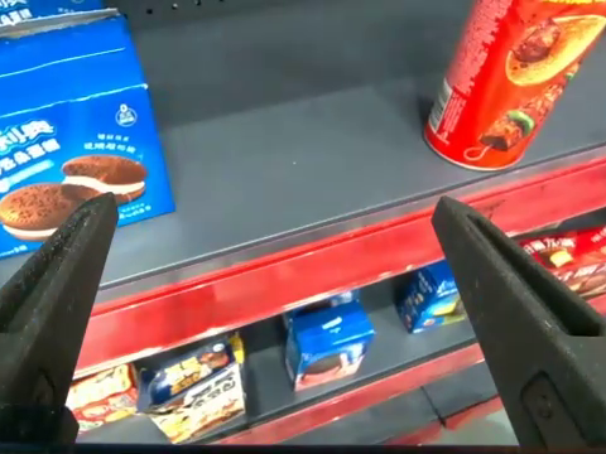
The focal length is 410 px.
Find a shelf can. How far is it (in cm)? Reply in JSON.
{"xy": [506, 76], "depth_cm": 22.5}
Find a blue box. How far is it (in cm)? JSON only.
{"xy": [28, 139], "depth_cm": 19.0}
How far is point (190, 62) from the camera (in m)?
0.363
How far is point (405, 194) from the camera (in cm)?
26.0
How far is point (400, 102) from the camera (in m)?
0.320
